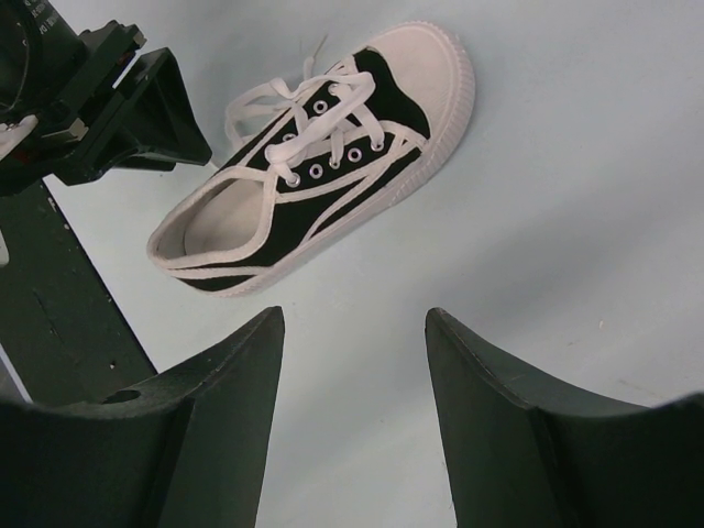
[INFO] camera range to the spot at pixel (x=508, y=362): 0.09 metres
[INFO] camera range to the spot at pixel (x=534, y=251): 0.30 metres
[INFO] camera range to the spot at pixel (x=36, y=325): 0.38 metres
[INFO] camera range to the spot at pixel (x=245, y=116): 0.34 metres
